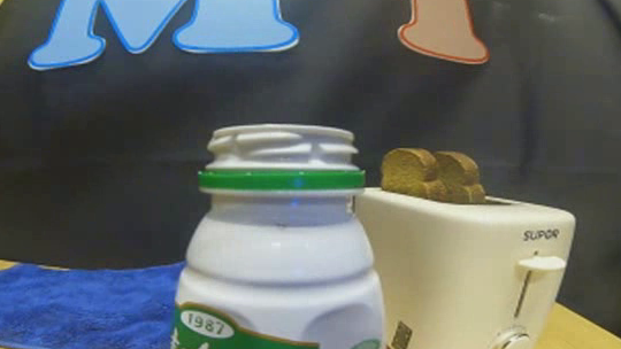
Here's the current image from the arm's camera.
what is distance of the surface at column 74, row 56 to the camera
Maybe 36.2 centimetres.
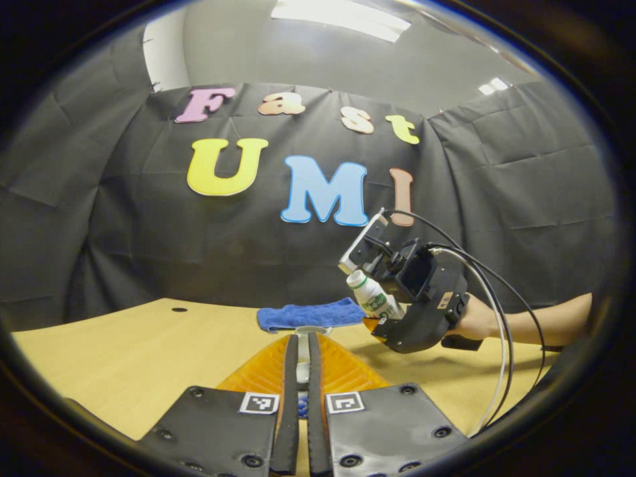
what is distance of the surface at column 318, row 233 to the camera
Maybe 83.9 centimetres.
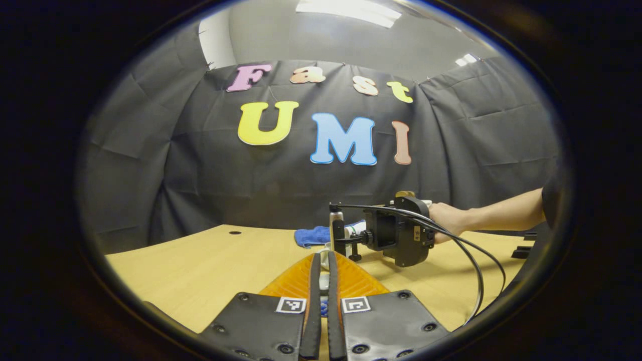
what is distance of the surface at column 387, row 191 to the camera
Maybe 87.0 centimetres.
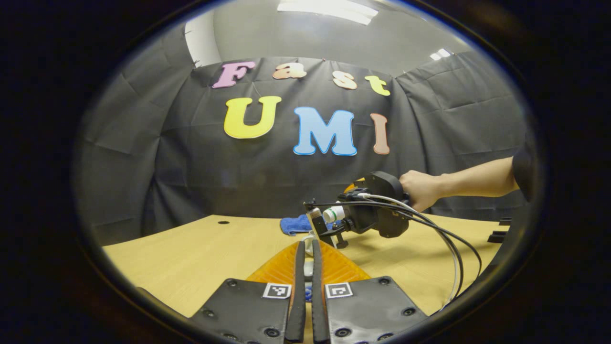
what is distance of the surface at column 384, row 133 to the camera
Maybe 91.4 centimetres.
